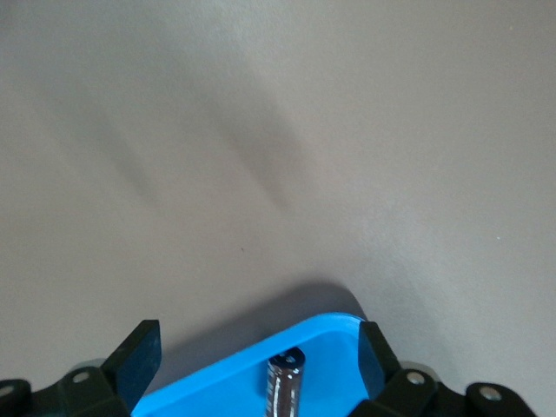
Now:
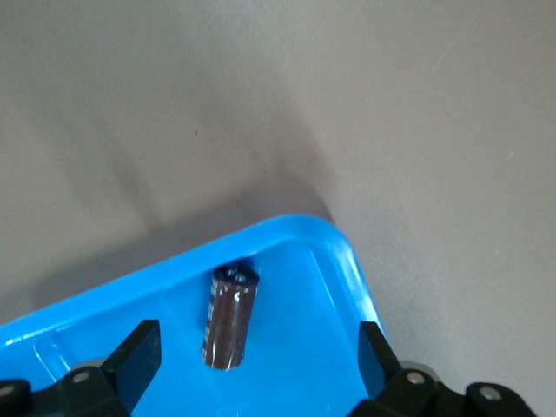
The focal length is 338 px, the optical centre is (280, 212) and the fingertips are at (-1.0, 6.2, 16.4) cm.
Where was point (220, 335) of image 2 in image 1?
[279, 406]
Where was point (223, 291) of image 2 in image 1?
[279, 373]
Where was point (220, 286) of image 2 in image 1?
[276, 369]
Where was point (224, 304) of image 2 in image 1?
[280, 383]
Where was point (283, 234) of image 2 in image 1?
[321, 328]
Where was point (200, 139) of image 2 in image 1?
[246, 253]
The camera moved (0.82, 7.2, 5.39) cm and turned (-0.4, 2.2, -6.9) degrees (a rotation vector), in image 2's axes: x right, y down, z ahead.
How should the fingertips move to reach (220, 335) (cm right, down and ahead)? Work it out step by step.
Same point in image 1: (279, 406)
Lens distortion: small
Without the rotation = (279, 406) rotated by (0.4, -2.2, 6.9) degrees = (243, 401)
Disparity in y = 401 - 335 = 66 px
Pixels from centre = 401 - 212 = 189 px
Depth = (focal length × move down - pixels from centre × move ahead) / disparity = (338 × 7.2 - 189 × 5.39) / 66 = (2433.6 - 1018.71) / 66 = 1414.89 / 66 = 21.4 cm
Right of the camera = (x - centre x) × depth / focal length = (220 - 280) × 21.4 / 338 = -3.8 cm
Down from the camera = (y - centre y) × depth / focal length = (335 - 212) × 21.4 / 338 = 7.8 cm
From the fingertips = (right, down, depth) - fingertips = (-3.8, 7.8, 21.4) - (-1.0, 6.2, 16.4) = (-2.8, 1.6, 5.0) cm
Would closing now pinch that exact spot? no
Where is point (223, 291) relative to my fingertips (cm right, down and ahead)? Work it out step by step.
Same point in image 1: (279, 373)
Lens distortion: small
Without the rotation = (279, 373) rotated by (0.4, -2.2, 6.9) degrees = (247, 368)
Disparity in y = 368 - 291 = 77 px
Pixels from centre = 368 - 212 = 156 px
Depth = (focal length × move down - pixels from centre × move ahead) / disparity = (338 × 7.2 - 156 × 5.39) / 77 = (2433.6 - 840.84) / 77 = 1592.76 / 77 = 20.7 cm
Right of the camera = (x - centre x) × depth / focal length = (223 - 280) × 20.7 / 338 = -3.5 cm
Down from the camera = (y - centre y) × depth / focal length = (291 - 212) × 20.7 / 338 = 4.8 cm
From the fingertips = (right, down, depth) - fingertips = (-3.5, 4.8, 20.7) - (-1.0, 6.2, 16.4) = (-2.5, -1.4, 4.3) cm
Would closing now pinch that exact spot? no
